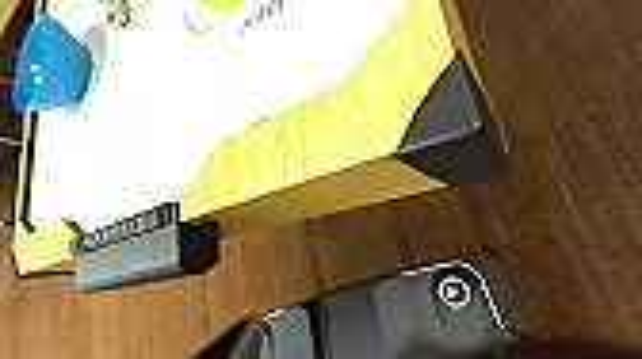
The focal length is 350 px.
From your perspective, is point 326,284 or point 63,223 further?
point 326,284

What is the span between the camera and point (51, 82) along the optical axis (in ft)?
1.671

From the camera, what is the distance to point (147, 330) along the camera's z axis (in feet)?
5.457

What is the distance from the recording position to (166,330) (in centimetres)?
158.0

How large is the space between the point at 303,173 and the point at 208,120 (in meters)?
0.140

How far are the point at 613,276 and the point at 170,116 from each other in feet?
2.939

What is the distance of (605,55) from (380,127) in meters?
0.859

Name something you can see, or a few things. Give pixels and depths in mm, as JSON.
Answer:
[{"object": "blue bowl", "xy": [47, 66], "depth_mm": 493}]

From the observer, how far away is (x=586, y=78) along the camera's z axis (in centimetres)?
79.6

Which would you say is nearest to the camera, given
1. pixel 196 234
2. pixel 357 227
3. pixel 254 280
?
pixel 196 234

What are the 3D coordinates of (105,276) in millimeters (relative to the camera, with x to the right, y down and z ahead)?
(-258, 118, 415)

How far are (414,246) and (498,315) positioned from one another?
38.9cm

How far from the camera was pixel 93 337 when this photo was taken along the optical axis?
76.99 inches

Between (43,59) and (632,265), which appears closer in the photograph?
(43,59)

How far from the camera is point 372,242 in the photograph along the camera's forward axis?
104.5 centimetres

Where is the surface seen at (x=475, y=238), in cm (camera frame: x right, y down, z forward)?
(39.8, 15.3, 88.3)

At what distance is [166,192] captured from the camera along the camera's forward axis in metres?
0.366

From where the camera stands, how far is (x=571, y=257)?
2.519 ft
